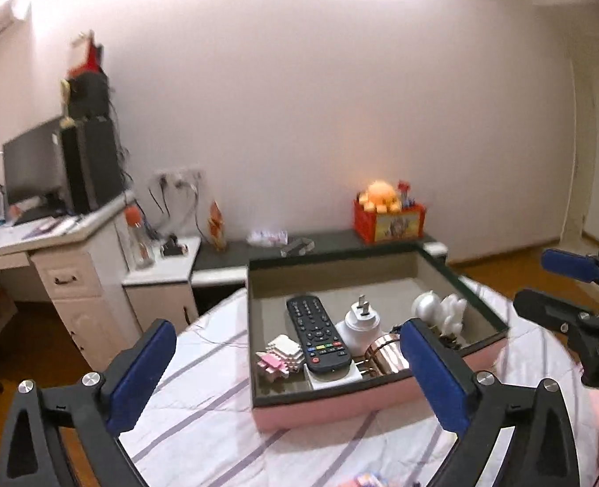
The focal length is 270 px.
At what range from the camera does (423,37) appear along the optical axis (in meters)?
1.078

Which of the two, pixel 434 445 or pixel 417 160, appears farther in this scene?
pixel 417 160

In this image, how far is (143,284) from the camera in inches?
37.15

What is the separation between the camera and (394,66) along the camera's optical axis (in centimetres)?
113.7

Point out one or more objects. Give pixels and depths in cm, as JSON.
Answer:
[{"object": "white plug adapter", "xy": [358, 325], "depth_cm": 27.1}, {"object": "striped counter", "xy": [213, 428], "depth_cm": 20.3}, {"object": "remote control", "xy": [318, 334], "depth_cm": 28.3}, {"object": "box", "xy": [336, 406], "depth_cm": 20.2}]

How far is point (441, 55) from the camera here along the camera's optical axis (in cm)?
113.5

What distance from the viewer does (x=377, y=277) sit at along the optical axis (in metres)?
0.424

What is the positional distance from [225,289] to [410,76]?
1405 millimetres

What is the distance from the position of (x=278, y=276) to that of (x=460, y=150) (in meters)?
1.563

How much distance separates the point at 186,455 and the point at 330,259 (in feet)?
1.061

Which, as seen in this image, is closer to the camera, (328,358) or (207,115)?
(328,358)

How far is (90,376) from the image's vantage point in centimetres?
5.8

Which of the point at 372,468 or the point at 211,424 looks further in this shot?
the point at 211,424

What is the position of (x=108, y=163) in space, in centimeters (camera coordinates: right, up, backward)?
(-80.9, 34.4, -91.3)

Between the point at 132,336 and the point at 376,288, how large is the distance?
1.026 metres

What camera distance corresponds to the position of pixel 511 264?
178.3 cm

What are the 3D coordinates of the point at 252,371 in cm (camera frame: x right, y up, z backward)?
(-4.0, -11.1, -21.5)

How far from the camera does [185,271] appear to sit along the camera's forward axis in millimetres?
1009
